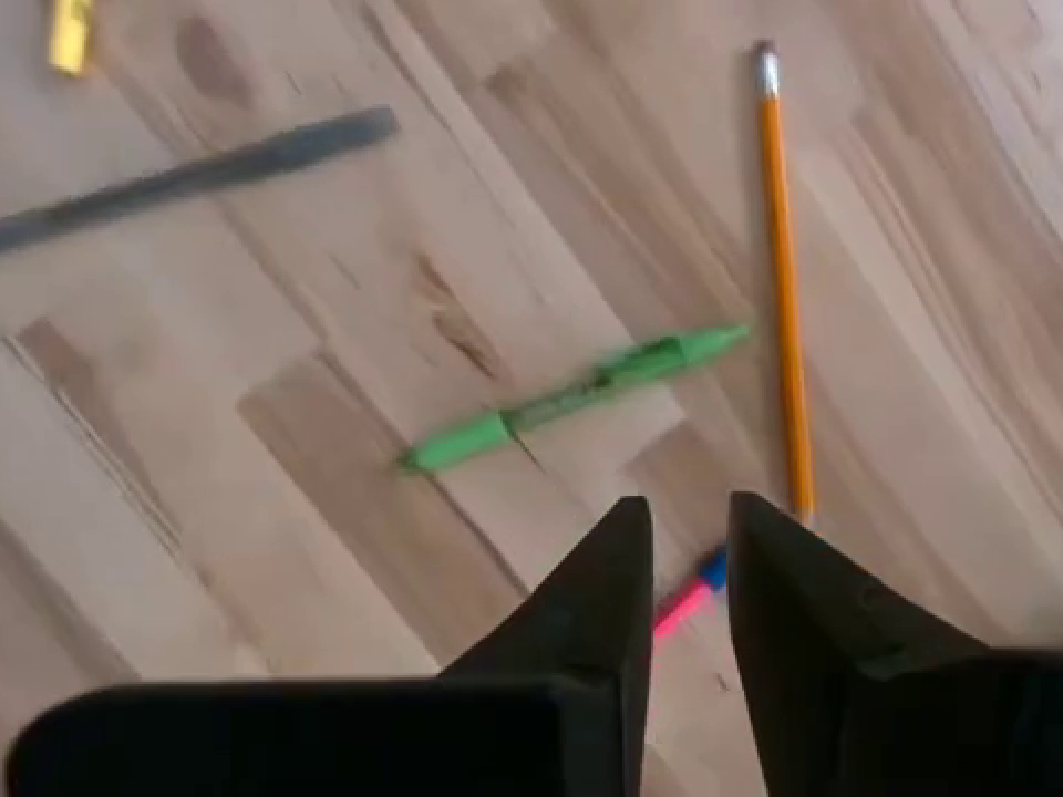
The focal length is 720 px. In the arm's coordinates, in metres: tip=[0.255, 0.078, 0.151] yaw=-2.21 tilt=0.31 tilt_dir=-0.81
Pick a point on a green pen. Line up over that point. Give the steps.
Green pen: pixel (570, 401)
Spot straight below the gripper: (620, 426)
Gap right in the picture ≈ -0.019 m
Gap up in the picture ≈ 0.009 m
Picture right, in the arm's axes = (cos(yaw), sin(yaw)) = (cos(-2.21), sin(-2.21)) = (-0.597, -0.803)
Picture up, in the arm's axes = (-sin(yaw), cos(yaw)) = (0.803, -0.597)
Move = gap right · picture right + gap up · picture up = -0.019 · (-0.597, -0.803) + 0.009 · (0.803, -0.597) = (0.019, 0.010) m
Target = tip + move = (0.255, 0.078) + (0.019, 0.010) = (0.274, 0.088) m
Length of the move = √(0.019² + 0.010²) = 0.021 m
Lined up before moving (within 0.02 m)? 0.021 ≥ 0.02, so no
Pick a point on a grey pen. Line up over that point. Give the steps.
Grey pen: pixel (178, 182)
Spot straight below the gripper: (620, 426)
Gap right in the picture ≈ -0.158 m
Gap up in the picture ≈ 0.088 m
Picture right, in the arm's axes = (cos(yaw), sin(yaw)) = (cos(-2.21), sin(-2.21)) = (-0.597, -0.803)
Picture up, in the arm's axes = (-sin(yaw), cos(yaw)) = (0.803, -0.597)
Move = gap right · picture right + gap up · picture up = -0.158 · (-0.597, -0.803) + 0.088 · (0.803, -0.597) = (0.165, 0.074) m
Target = tip + move = (0.255, 0.078) + (0.165, 0.074) = (0.420, 0.152) m
Length of the move = √(0.165² + 0.074²) = 0.181 m
Lined up before moving (within 0.02 m)? 0.181 ≥ 0.02, so no
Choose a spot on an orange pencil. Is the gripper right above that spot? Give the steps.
Orange pencil: pixel (782, 277)
Spot straight below the gripper: (620, 426)
Gap right in the picture ≈ 0.061 m
Gap up in the picture ≈ 0.057 m
Picture right, in the arm's axes = (cos(yaw), sin(yaw)) = (cos(-2.21), sin(-2.21)) = (-0.597, -0.803)
Picture up, in the arm's axes = (-sin(yaw), cos(yaw)) = (0.803, -0.597)
Move = gap right · picture right + gap up · picture up = 0.061 · (-0.597, -0.803) + 0.057 · (0.803, -0.597) = (0.009, -0.083) m
Target = tip + move = (0.255, 0.078) + (0.009, -0.083) = (0.264, -0.005) m
Length of the move = √(0.009² + (-0.083)²) = 0.083 m
Lined up (within 0.02 m)? 0.083 ≥ 0.02, so no
